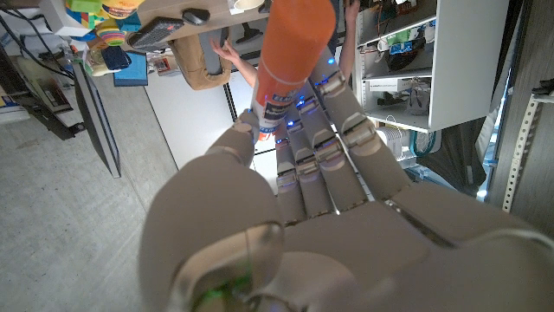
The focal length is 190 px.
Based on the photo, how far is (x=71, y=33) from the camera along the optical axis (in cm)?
54.1

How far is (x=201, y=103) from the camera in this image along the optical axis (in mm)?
2049

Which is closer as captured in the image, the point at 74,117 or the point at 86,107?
the point at 86,107

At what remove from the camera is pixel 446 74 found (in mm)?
1188

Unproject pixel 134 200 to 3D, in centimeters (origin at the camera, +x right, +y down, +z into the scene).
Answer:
(-110.2, 24.8, 147.5)

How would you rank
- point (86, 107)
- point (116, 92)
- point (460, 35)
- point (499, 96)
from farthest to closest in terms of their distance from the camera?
point (116, 92)
point (499, 96)
point (460, 35)
point (86, 107)

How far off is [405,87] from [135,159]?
7.647 feet

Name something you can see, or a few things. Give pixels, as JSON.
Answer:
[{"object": "glue stick", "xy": [293, 52]}]

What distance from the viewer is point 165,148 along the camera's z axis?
210.8 centimetres

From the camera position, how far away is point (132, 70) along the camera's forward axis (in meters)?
1.292

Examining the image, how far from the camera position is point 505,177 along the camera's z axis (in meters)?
1.540

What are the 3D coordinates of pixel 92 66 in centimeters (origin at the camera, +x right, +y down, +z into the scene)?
(-87.1, -42.8, 90.0)

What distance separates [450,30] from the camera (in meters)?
1.102

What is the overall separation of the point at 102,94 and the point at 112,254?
3.393 ft

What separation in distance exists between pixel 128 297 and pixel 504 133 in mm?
2860

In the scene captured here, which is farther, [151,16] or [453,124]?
[453,124]

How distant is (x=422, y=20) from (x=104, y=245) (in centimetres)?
235.8

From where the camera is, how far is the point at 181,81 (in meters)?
1.959
